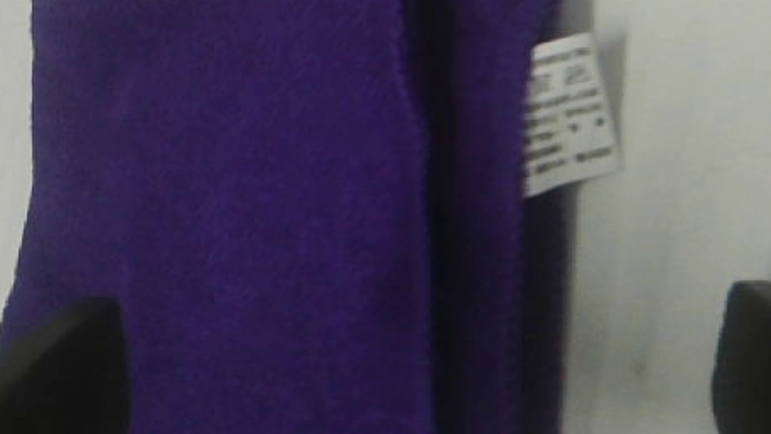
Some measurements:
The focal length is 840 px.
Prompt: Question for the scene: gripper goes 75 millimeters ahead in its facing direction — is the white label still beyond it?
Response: no

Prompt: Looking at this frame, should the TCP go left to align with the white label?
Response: no

